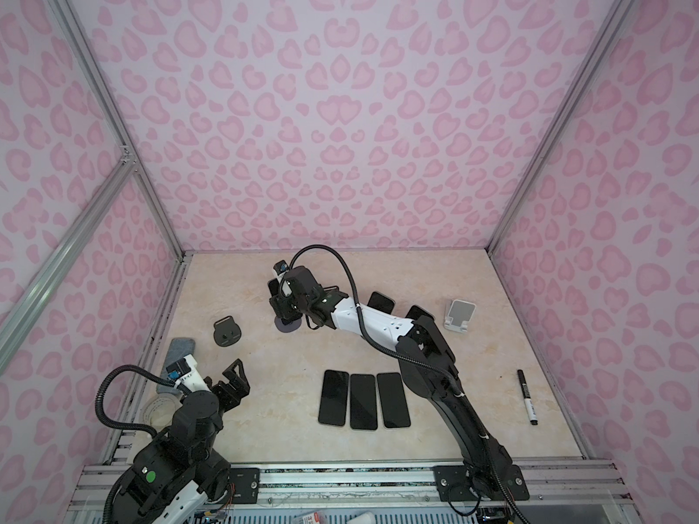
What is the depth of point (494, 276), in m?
1.164
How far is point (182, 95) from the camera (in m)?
0.847
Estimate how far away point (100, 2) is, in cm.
70.6
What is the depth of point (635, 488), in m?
0.728
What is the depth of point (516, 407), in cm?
86.5
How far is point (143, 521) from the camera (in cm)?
47.9
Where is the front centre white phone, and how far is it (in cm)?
(395, 411), 84.8 cm
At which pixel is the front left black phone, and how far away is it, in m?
(363, 386), 0.890 m
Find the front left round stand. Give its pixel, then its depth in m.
(226, 333), 0.961 m
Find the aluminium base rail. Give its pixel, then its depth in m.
(308, 484), 0.763 m
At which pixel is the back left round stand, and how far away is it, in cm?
(292, 326), 100.7 cm
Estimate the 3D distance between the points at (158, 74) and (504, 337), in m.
1.206
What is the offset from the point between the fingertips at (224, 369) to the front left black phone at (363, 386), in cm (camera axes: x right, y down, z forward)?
33.4, 8.7, 15.0
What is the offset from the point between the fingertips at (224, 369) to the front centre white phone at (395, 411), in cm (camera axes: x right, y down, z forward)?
41.1, 13.9, 10.8
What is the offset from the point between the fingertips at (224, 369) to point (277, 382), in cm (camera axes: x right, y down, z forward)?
9.7, 8.4, 17.0
